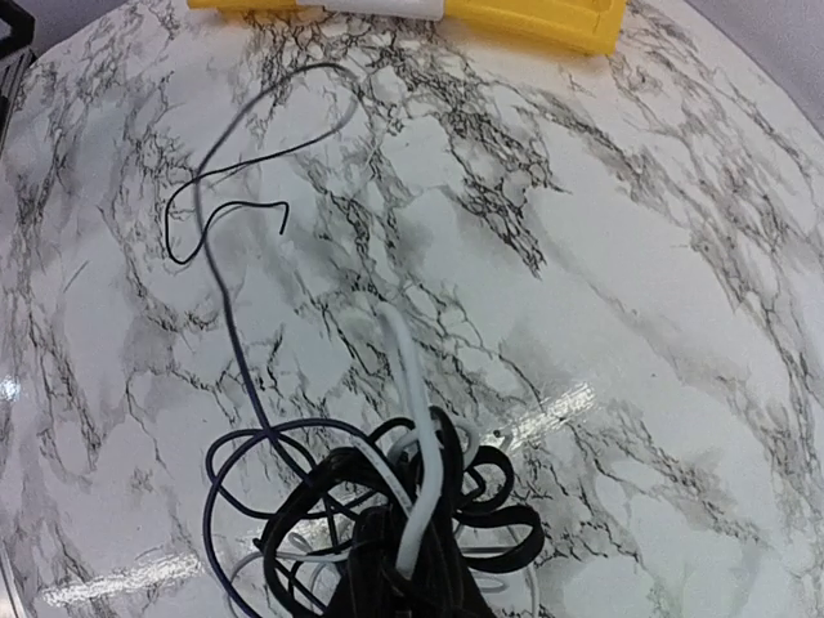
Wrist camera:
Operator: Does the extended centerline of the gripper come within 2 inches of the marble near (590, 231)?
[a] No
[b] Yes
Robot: [a]
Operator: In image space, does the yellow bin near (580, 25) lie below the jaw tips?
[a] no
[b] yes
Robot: [a]
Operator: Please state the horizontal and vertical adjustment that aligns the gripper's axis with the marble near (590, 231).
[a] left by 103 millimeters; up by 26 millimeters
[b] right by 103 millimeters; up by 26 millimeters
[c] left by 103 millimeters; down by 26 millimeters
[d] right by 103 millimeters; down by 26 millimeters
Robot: [b]
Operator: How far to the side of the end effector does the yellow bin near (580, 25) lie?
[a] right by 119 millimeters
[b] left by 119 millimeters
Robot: [a]
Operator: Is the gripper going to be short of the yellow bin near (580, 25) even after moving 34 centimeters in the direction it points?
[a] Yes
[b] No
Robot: [b]
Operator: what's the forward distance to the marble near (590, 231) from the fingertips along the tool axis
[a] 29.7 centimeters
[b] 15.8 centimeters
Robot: [b]
